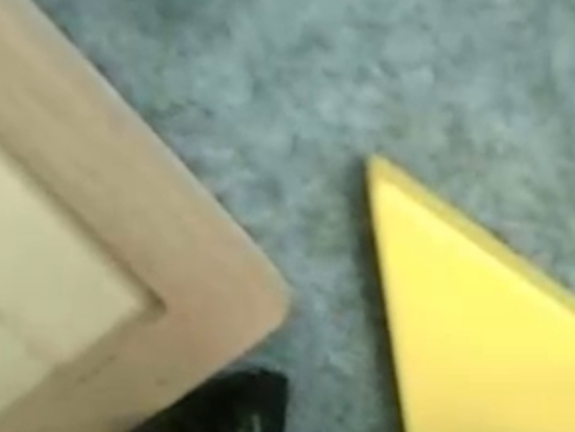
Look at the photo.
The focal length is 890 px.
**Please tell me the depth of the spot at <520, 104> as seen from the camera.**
About 0.100 m

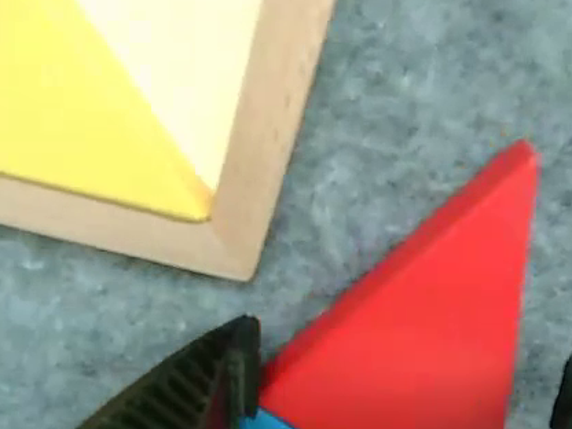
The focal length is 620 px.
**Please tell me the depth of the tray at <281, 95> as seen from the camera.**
About 0.092 m

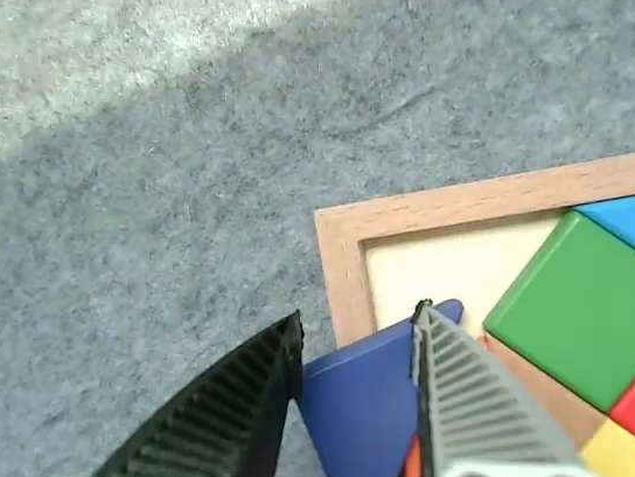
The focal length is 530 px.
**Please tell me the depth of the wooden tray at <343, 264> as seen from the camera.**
About 0.133 m

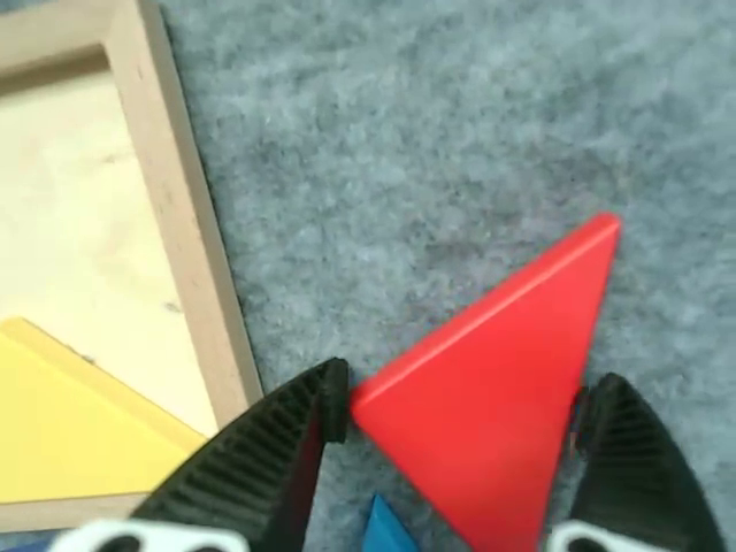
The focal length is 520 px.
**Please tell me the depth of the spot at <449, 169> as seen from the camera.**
About 0.108 m

